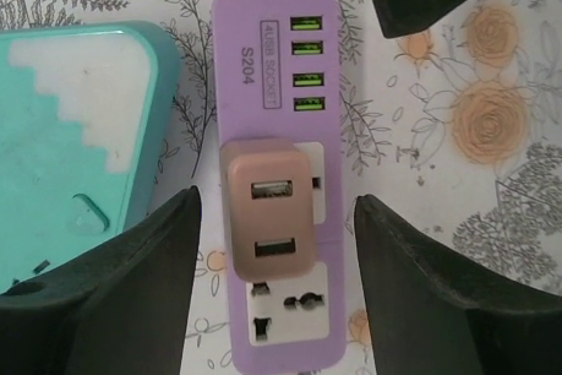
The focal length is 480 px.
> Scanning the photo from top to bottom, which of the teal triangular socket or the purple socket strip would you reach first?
The purple socket strip
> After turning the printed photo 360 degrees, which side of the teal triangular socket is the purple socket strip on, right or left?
Right
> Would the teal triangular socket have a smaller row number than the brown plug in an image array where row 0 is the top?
Yes
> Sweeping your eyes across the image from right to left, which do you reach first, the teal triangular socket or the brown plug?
The brown plug
